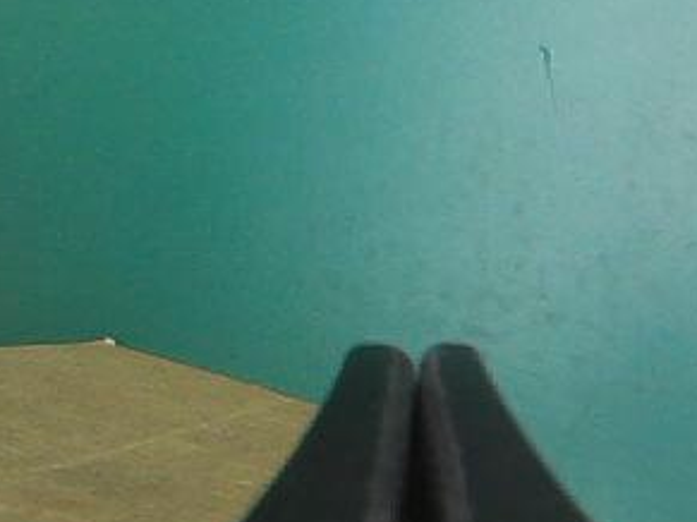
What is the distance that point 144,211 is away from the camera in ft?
1.106

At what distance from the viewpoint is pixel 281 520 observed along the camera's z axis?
8.8cm

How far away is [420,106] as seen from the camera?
0.317 meters

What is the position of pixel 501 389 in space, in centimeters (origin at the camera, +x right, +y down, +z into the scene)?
(3.9, 3.2, 30.7)

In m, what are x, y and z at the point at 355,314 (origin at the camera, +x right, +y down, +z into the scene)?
(0.002, 0.014, 0.319)

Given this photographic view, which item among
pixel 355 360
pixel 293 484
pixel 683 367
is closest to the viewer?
pixel 293 484

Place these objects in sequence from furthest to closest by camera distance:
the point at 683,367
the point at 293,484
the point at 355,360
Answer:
the point at 683,367
the point at 355,360
the point at 293,484

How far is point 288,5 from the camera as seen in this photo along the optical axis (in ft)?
1.078

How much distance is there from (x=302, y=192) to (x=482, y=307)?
5.8 cm

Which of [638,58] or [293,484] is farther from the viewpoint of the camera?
[638,58]

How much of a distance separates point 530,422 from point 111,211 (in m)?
0.131

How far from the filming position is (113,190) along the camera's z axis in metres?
0.340

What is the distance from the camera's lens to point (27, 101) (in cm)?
34.9

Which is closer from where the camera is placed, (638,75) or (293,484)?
(293,484)

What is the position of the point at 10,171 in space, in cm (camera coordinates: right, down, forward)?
(-9.8, -2.7, 34.9)

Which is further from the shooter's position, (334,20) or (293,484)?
(334,20)

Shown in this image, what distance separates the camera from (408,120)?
0.318m

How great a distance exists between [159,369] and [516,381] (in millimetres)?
92

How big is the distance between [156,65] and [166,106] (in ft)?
0.041

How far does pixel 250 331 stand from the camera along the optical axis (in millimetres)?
327

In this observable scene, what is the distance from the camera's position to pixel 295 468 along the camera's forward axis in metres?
0.095

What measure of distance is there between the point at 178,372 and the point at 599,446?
4.29 inches

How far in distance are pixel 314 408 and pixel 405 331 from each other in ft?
0.100
